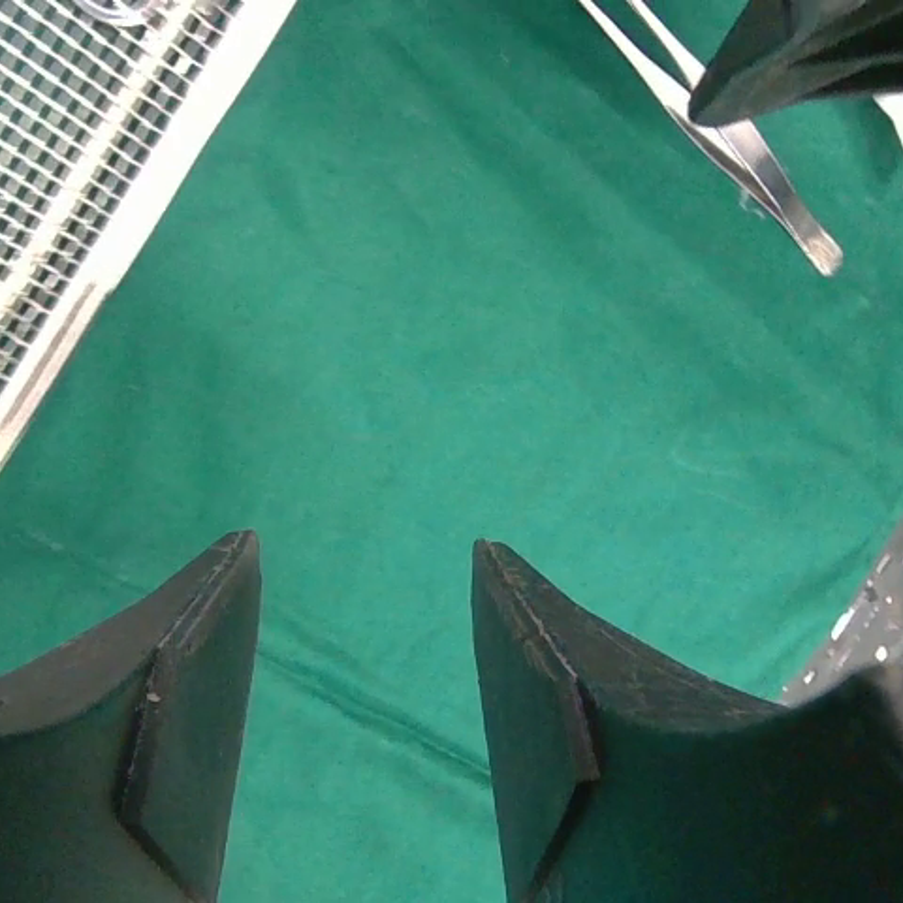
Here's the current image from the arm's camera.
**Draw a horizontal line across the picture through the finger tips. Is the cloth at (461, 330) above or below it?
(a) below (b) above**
(b)

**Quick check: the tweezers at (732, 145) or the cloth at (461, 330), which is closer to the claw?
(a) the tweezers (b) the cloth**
(b)

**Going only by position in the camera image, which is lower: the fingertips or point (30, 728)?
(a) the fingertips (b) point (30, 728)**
(b)

